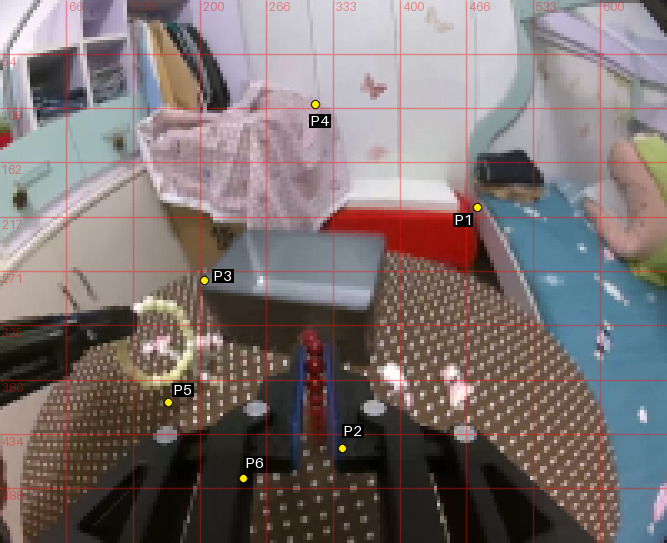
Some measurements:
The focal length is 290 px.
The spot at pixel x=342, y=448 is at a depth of 2.4in.
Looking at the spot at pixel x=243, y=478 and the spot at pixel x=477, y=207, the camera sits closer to the spot at pixel x=243, y=478.
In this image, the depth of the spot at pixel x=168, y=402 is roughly 8.1in.
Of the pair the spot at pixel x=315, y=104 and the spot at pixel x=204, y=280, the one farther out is the spot at pixel x=315, y=104.
